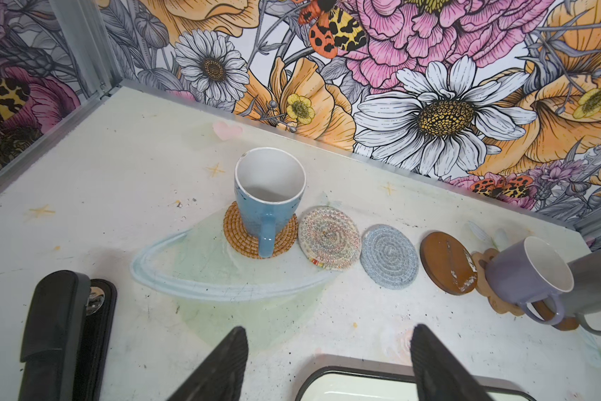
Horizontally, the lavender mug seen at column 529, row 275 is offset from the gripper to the right.
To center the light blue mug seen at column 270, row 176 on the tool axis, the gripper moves 3 inches left and 1 inch down.
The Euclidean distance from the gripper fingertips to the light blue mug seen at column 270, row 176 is 10 inches.
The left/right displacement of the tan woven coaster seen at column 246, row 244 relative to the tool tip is 5 inches left.
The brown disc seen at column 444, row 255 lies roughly 16 inches from the fingertips.
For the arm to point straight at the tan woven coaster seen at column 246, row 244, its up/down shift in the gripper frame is 4 inches down.
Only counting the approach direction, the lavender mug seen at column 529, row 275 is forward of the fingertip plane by 9 inches.
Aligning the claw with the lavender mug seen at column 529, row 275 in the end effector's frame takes 12 inches right and 7 inches down.
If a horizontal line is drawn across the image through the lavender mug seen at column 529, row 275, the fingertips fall below it.
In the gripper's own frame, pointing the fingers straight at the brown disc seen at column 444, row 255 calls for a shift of 8 inches right and 7 inches down.
